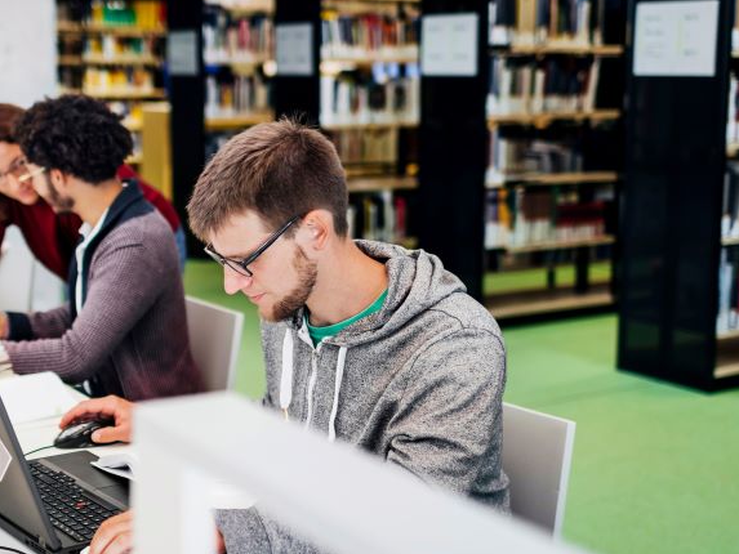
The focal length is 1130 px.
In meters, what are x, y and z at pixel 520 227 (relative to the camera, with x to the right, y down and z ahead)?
(0.83, -0.28, 6.36)

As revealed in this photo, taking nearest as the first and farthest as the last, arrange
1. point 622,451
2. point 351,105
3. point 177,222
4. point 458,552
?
1. point 458,552
2. point 177,222
3. point 622,451
4. point 351,105

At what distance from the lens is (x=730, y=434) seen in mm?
4387

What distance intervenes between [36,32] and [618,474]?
3.02m

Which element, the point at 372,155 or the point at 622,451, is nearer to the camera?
the point at 622,451

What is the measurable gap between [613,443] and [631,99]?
1603mm

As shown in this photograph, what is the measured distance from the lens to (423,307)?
173 cm

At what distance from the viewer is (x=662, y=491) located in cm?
376

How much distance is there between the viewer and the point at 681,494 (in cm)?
374

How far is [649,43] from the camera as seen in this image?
493 centimetres

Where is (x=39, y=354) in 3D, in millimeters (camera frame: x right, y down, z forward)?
(-756, 180, 2540)

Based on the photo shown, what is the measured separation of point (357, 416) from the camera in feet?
5.86

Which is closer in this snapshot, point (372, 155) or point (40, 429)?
point (40, 429)

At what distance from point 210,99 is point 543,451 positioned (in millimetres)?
6437

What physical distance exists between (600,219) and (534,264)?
48 centimetres

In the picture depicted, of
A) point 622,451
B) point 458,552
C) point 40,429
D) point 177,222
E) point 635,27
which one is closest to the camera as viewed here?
point 458,552

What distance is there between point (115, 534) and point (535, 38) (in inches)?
199

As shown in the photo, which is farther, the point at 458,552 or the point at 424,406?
the point at 424,406

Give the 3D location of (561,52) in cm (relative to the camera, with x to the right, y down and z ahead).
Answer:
(107, -126, 642)

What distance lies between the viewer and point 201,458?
706 mm

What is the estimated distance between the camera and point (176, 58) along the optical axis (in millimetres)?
7956

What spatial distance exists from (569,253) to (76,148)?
4.72 metres

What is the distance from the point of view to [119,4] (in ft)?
38.0
